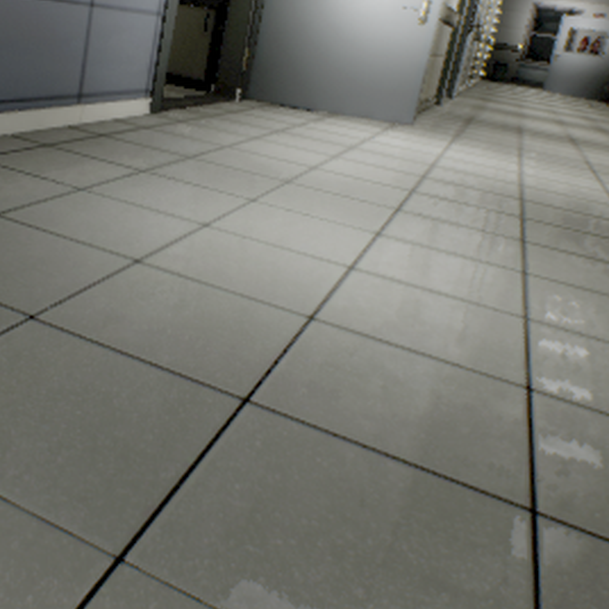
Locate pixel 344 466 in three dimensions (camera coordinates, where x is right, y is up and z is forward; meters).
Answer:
(0.05, -0.26, 1.33)

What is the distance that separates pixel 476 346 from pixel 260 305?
1.78 feet

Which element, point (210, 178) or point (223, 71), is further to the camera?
point (223, 71)

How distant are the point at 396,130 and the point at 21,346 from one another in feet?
16.7

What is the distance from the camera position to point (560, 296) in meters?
2.57

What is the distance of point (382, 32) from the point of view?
598cm

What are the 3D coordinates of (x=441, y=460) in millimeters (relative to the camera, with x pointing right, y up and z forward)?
(225, -260, 1435)

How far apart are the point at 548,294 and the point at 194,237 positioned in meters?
1.15

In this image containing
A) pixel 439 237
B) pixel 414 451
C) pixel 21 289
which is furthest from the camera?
pixel 439 237

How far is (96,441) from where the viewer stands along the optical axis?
120cm

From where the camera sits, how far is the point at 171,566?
3.29 feet

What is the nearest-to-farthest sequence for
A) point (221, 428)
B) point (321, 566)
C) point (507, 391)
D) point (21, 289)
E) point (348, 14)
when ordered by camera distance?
point (321, 566), point (221, 428), point (21, 289), point (507, 391), point (348, 14)

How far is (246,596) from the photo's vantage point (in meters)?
1.00

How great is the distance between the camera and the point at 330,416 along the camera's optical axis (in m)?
1.47

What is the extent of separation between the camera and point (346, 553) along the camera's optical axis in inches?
44.5

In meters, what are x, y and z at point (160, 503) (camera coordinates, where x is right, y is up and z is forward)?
(-0.22, -0.28, 1.11)

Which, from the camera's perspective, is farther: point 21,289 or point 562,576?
point 21,289

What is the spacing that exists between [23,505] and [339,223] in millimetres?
1992

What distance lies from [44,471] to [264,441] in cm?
39

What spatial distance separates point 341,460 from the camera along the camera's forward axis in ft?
4.42

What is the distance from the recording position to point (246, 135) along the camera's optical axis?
4420 millimetres

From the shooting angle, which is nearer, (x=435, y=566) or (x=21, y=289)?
(x=435, y=566)

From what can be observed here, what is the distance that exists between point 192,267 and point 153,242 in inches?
8.0
